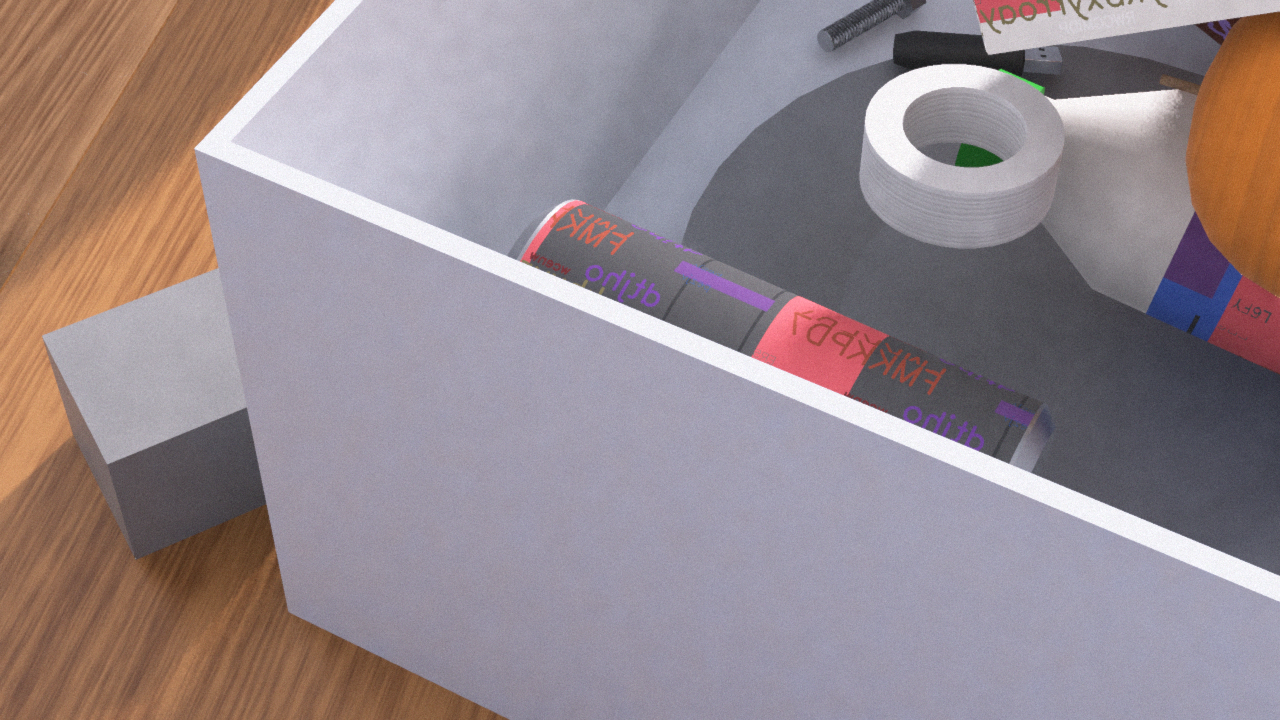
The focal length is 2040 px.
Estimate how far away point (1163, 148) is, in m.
0.53
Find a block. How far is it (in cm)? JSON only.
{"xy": [161, 412], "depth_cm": 52.0}
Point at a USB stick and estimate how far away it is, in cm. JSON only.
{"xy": [970, 52], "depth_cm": 63.4}
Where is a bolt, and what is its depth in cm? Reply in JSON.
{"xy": [864, 21], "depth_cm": 66.9}
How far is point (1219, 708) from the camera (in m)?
0.37
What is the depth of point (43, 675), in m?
0.52
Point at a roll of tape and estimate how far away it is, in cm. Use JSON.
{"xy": [955, 192], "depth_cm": 50.7}
